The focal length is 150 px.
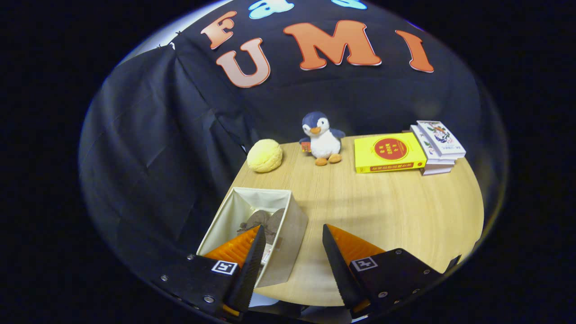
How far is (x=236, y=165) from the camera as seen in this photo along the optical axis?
1034mm

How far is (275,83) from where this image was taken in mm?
609

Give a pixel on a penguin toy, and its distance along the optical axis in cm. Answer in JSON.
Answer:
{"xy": [322, 138], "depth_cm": 52.8}

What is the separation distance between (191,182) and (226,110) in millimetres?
562

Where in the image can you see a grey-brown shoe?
(265, 221)

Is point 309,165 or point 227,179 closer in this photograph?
point 309,165

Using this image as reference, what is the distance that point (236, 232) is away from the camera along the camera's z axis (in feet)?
1.224

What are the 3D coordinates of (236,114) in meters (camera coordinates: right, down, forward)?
(-0.365, -0.398, 0.863)

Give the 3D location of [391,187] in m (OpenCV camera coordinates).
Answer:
(0.319, 0.074, 0.397)

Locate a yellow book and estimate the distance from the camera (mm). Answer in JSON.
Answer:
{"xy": [389, 154], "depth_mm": 433}

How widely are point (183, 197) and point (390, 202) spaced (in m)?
0.987

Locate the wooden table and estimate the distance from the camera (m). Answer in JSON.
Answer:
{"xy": [387, 211], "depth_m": 0.349}

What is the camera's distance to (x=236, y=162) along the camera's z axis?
40.33 inches

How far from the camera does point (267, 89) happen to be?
0.654 metres

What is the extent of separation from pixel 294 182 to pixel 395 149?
1.349ft

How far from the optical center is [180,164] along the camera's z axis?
0.689 metres

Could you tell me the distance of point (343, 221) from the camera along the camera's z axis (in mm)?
386

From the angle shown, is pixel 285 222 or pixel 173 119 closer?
pixel 285 222

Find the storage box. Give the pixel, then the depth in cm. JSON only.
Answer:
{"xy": [288, 234], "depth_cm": 28.5}

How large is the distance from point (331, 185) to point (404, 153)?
0.295m

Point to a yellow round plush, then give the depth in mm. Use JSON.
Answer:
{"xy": [264, 155], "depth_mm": 589}

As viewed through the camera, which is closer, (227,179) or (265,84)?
(265,84)

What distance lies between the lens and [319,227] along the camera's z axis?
1.310 ft
